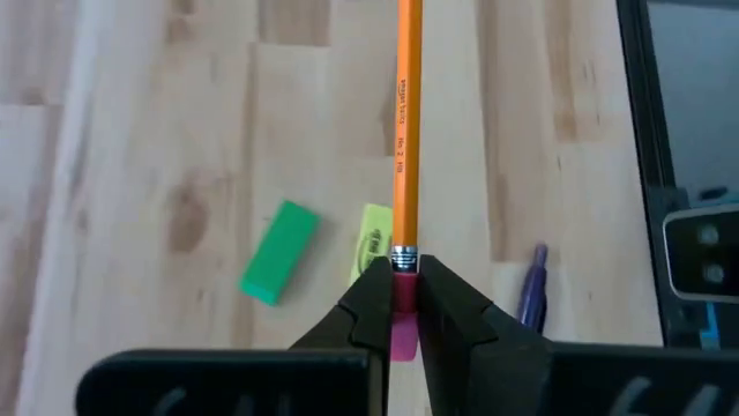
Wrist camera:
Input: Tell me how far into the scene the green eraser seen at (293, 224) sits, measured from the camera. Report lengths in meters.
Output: Roughly 0.187 meters from the viewpoint.
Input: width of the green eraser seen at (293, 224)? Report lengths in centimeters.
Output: That'd be about 2.0 centimeters.
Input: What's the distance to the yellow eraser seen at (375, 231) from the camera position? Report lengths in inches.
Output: 7.6 inches from the camera.
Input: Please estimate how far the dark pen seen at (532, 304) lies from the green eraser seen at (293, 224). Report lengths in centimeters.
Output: approx 12.9 centimeters
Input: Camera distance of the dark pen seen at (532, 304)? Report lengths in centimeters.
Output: 19.2 centimeters from the camera.
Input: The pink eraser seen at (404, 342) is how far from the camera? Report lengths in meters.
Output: Roughly 0.092 meters from the viewpoint.
